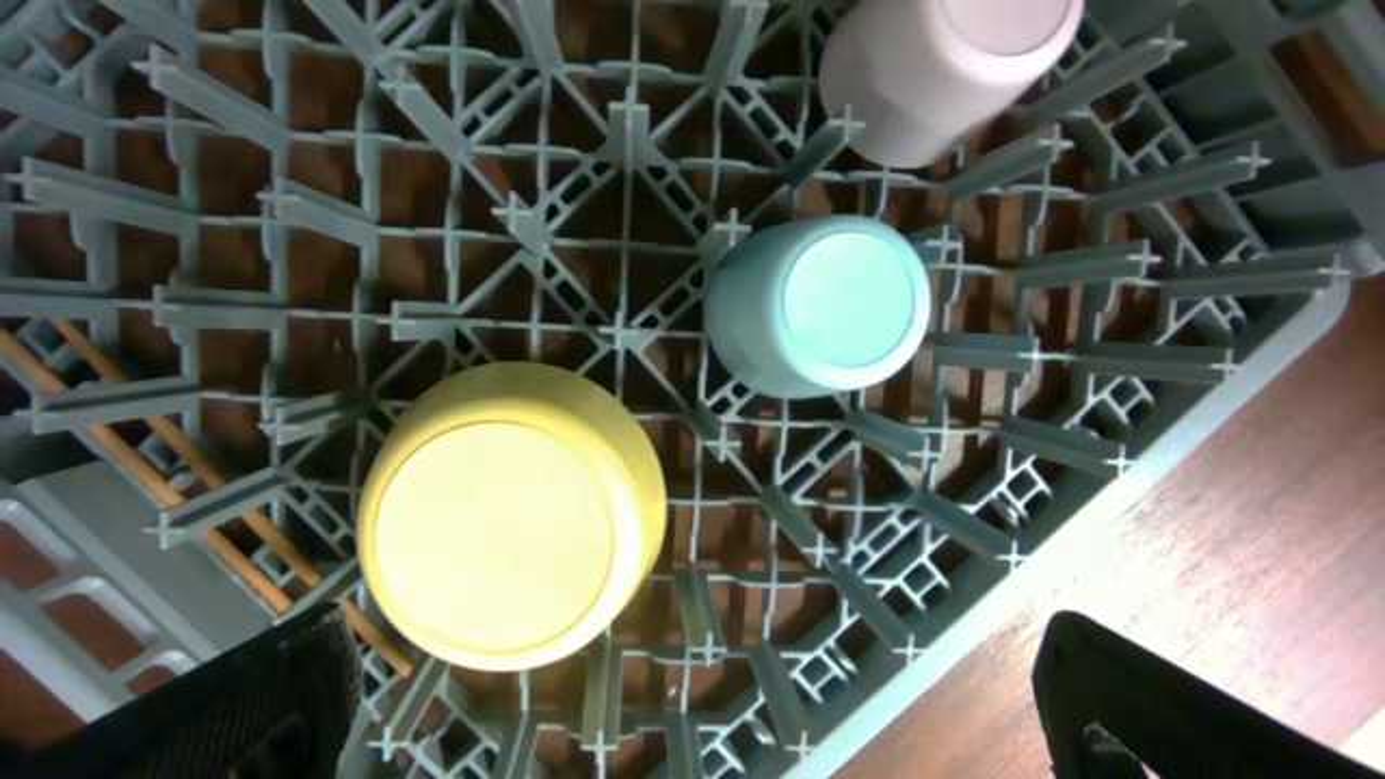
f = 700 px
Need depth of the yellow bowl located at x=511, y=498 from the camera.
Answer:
Around 23.9cm.
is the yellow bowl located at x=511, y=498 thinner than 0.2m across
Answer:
yes
